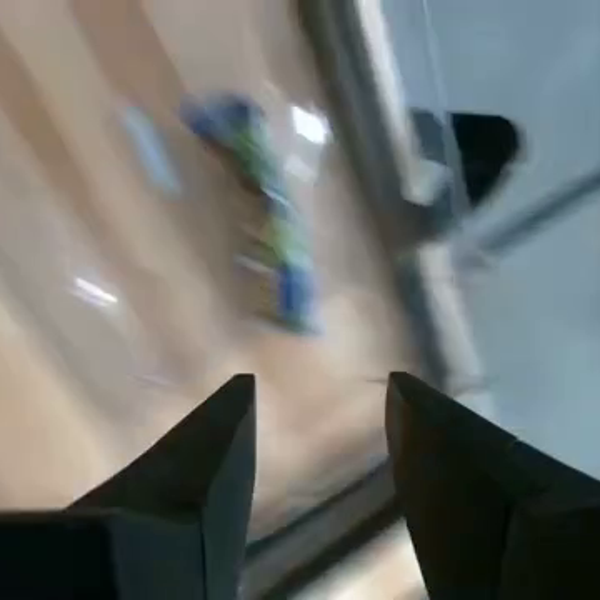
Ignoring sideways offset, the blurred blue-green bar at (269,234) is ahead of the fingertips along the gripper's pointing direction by 19.3 cm.
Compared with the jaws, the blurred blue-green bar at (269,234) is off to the left.
